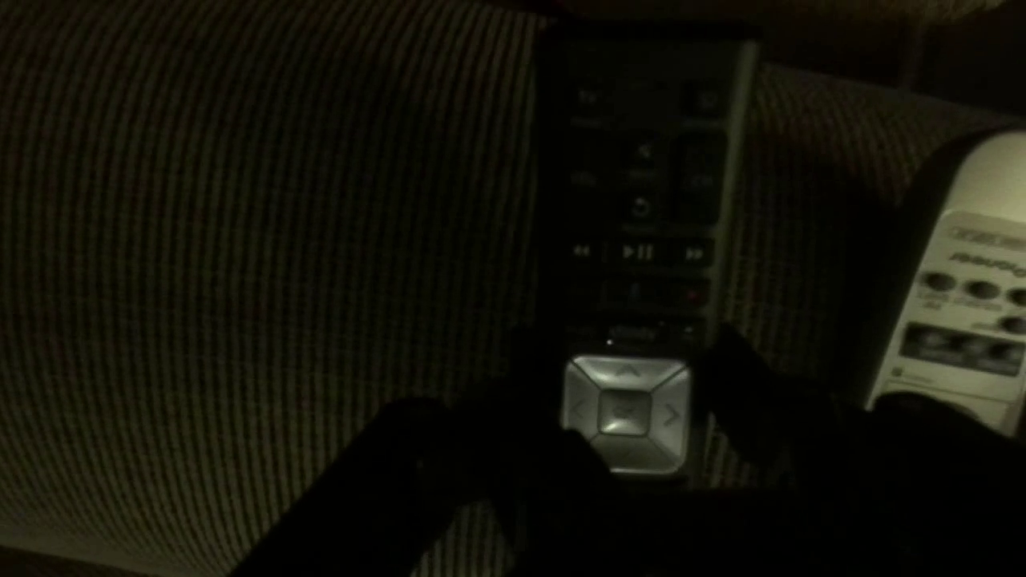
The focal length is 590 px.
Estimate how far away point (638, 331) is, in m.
0.137
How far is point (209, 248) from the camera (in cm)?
20.2
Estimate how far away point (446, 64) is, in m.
0.209
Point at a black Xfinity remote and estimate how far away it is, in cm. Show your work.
Pixel: (643, 82)
Opposite edges: (540, 249), (730, 251)
Size in pixels = √((730 - 540)² + (251 - 249)²) = 190 px
Physical size ≈ 4.3 cm
Distance = focal length × physical size / size in pixels = 590 × 4.3 / 190 = 13.4 cm
